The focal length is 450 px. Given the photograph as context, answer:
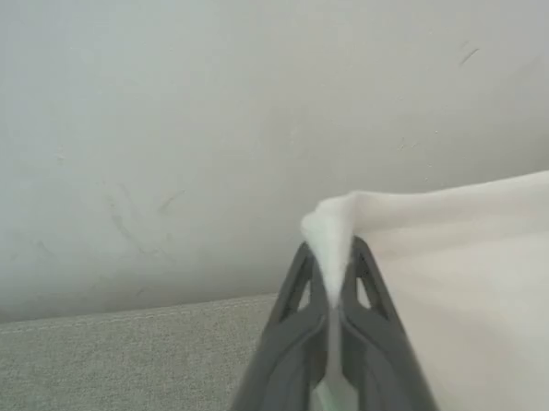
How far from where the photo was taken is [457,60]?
263mm

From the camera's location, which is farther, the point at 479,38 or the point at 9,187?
the point at 9,187

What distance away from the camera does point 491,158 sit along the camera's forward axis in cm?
32.8

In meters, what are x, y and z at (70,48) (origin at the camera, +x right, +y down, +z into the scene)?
(-0.103, -0.080, 0.244)

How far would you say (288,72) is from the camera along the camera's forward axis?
262mm

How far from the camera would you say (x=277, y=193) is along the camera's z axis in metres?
0.335

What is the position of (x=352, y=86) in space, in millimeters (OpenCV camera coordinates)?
(47, -73, 272)

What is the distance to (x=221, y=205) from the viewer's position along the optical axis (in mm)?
338

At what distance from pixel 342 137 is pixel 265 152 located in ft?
0.173

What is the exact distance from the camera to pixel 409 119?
293mm

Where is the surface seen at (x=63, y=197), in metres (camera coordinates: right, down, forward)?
(-0.136, -0.005, 0.320)

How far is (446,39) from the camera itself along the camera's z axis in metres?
0.252

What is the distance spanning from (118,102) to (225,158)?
0.072 metres

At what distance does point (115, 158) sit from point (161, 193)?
1.54 inches

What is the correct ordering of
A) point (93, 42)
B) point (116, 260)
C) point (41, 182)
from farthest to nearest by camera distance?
1. point (116, 260)
2. point (41, 182)
3. point (93, 42)

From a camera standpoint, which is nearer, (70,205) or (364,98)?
(364,98)

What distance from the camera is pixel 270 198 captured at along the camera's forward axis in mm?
338

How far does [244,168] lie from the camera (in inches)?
12.38

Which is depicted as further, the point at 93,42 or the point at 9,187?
the point at 9,187

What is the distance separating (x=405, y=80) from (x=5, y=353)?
27.9cm

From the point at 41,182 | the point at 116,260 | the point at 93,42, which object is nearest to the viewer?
the point at 93,42

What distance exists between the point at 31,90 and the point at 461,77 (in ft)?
0.816

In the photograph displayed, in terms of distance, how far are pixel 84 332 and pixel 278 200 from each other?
146 mm
